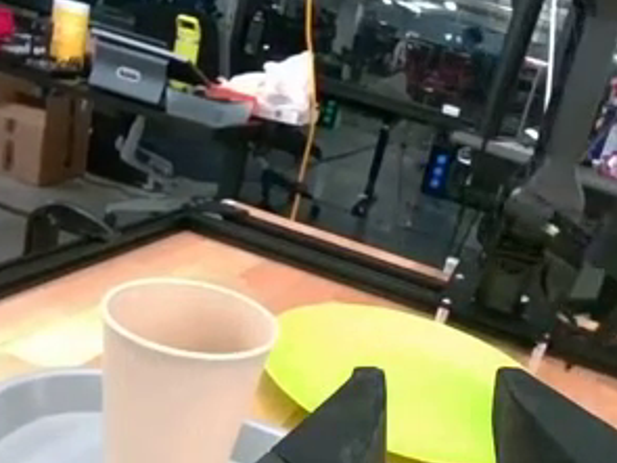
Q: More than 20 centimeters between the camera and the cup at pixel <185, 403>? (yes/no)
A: Yes.
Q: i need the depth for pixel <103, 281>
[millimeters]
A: 592 millimeters.
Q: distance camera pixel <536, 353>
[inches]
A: 25.5 inches.
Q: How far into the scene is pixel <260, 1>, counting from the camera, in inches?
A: 126.8 inches.
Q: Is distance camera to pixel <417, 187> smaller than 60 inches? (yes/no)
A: No.
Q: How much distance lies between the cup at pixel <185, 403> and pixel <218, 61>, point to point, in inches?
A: 81.2 inches.
